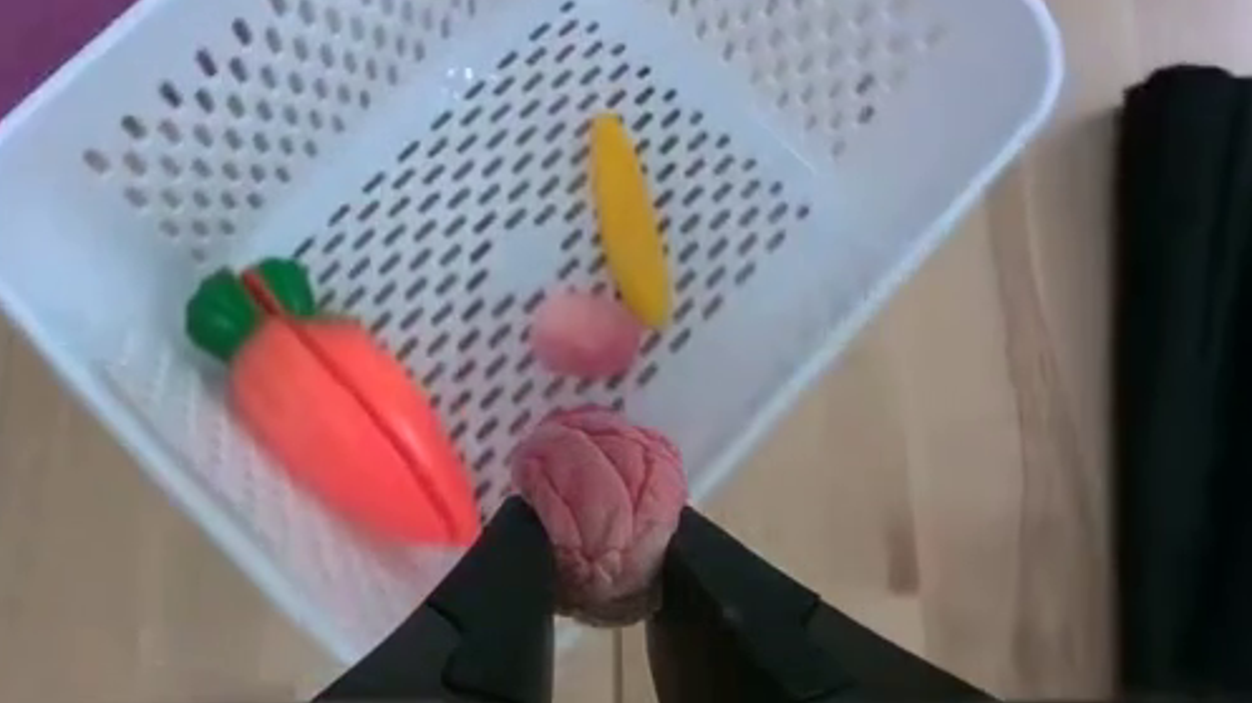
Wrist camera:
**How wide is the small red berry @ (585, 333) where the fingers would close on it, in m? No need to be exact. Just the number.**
0.03

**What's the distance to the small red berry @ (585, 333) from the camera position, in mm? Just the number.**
227

